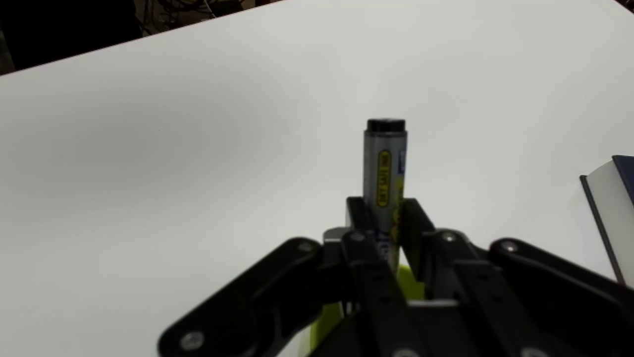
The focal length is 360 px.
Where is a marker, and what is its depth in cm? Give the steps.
Pixel: (386, 134)
Endpoints: (363, 193), (402, 196)
Span in pixels = sqrt((402 - 363)^2 + (196 - 193)^2) = 39 px
Real span: about 1.7 cm
Depth = focal length * real span / span in pixels = 360 * 1.7 / 39 = 15.7 cm
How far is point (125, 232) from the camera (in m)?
0.292
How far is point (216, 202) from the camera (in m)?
0.313
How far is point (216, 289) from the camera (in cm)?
27.8
